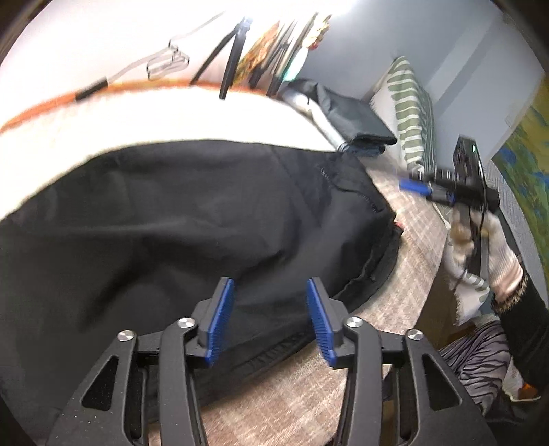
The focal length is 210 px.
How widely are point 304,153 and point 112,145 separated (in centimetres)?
25.0

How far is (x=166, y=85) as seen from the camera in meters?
0.30

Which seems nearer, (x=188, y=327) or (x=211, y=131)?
(x=188, y=327)

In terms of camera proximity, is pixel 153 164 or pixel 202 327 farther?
pixel 153 164

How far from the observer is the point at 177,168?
17.8 centimetres

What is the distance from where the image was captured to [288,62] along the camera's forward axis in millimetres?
375

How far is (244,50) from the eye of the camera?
0.35 m

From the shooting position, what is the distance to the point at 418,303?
0.24m

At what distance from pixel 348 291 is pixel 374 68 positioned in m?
0.84

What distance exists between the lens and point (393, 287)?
0.24m

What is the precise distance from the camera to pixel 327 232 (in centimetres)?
21.4

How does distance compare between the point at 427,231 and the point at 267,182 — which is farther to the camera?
the point at 427,231

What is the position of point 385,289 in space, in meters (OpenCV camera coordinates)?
(0.142, 0.076, 0.227)

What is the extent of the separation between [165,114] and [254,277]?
259mm

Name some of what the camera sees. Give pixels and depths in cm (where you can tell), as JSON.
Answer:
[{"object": "black pants", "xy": [165, 220], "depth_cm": 14.8}, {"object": "bed", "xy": [412, 240], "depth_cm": 33.9}, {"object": "red tag", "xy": [398, 225]}]

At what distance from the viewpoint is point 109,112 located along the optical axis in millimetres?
201

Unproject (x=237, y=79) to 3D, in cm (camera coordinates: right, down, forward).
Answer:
(-8.3, -36.5, 42.1)

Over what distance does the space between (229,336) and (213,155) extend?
0.17 meters
